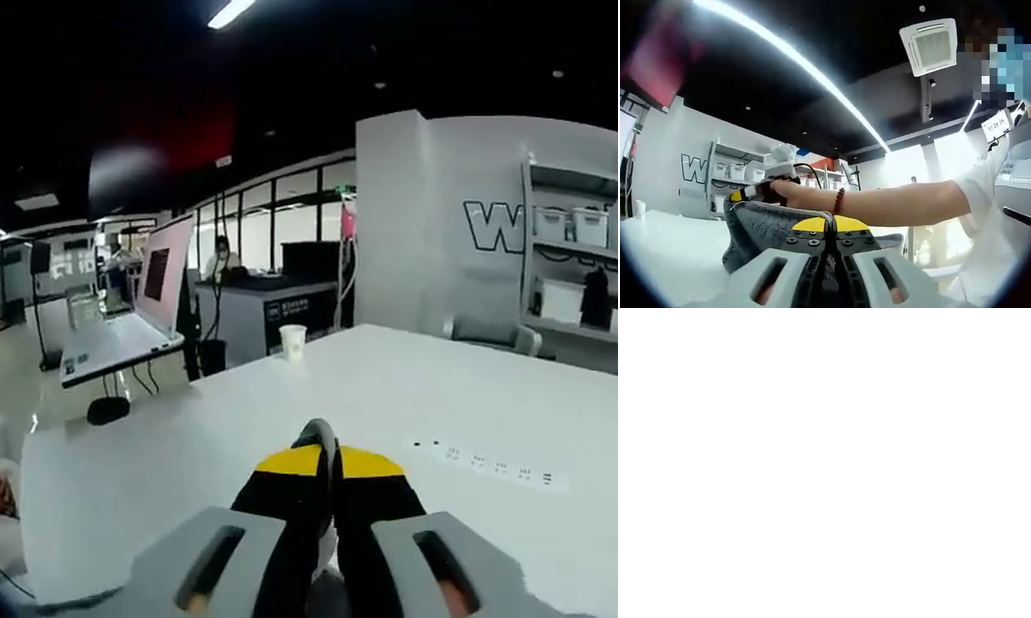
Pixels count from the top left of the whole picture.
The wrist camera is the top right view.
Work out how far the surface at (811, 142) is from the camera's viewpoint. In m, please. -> roughly 4.309 meters
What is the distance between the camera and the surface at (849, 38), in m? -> roughly 1.647 meters
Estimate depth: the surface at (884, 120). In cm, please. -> roughly 384.1 centimeters
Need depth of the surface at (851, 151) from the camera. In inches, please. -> roughly 220.6 inches
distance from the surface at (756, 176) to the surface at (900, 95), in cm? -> roughly 355.6 centimeters
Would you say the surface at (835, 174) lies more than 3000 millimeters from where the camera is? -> yes
